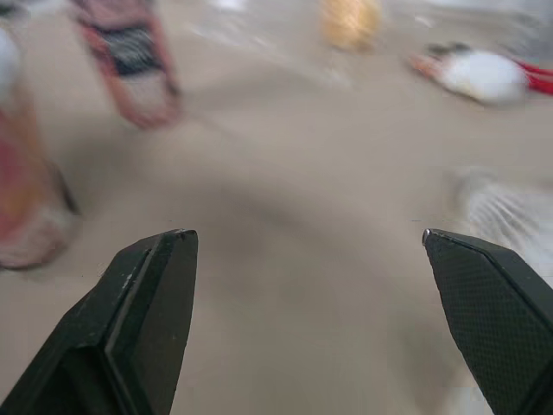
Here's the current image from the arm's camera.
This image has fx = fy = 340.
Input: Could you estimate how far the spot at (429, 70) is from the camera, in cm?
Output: 36.5 centimeters
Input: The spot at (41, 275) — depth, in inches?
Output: 8.4 inches
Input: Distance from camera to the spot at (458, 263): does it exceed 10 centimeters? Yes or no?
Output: no
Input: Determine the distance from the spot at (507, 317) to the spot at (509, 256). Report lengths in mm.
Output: 15 millimeters
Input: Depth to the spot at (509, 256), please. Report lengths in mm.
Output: 74 millimeters
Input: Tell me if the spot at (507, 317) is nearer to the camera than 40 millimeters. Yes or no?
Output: no
